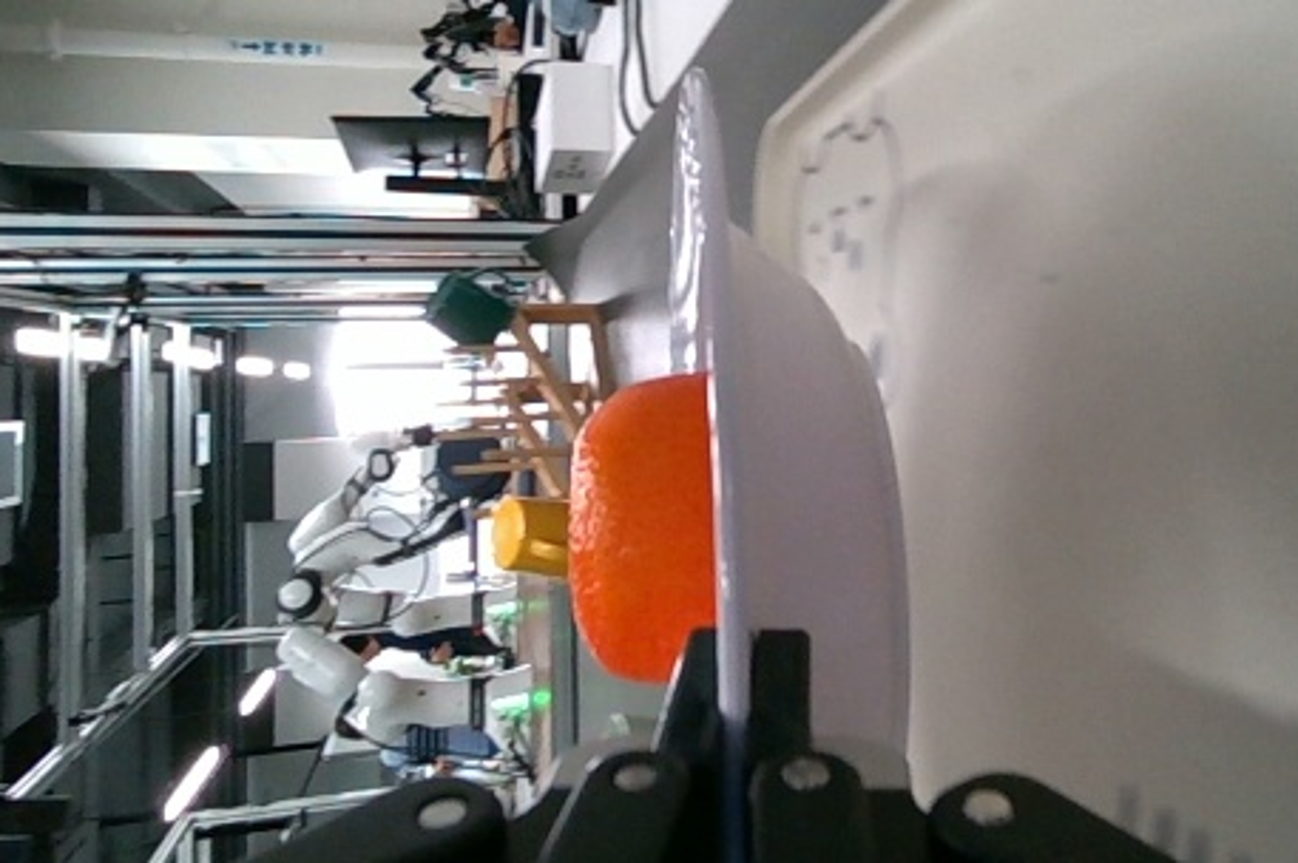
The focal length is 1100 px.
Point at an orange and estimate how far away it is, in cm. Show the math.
Position in the image: (640, 475)
Endpoints: (641, 381), (641, 679)
Size in the image = 679 - 381 = 298 px
Physical size ~ 5.7 cm
Distance = focal length * physical size / size in the image = 1100 * 5.7 / 298 = 21.0 cm
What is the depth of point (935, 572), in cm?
29.7
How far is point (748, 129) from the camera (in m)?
0.52
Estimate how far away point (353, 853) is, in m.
0.11
